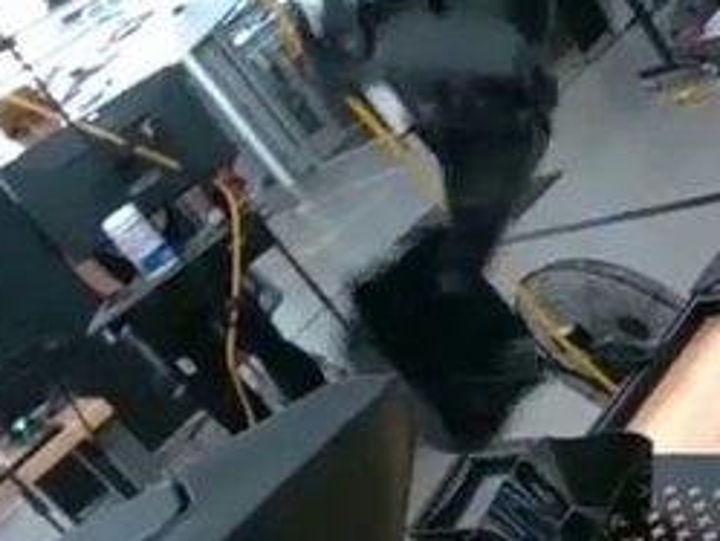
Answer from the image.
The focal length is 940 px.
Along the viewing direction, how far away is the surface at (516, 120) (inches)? roughly 14 inches
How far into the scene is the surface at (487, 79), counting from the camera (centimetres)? roughly 35 centimetres
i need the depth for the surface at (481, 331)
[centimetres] roughly 42 centimetres
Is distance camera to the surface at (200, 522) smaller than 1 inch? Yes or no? no
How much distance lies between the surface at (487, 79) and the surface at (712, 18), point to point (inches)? roughly 192 inches
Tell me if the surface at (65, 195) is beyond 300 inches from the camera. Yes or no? no
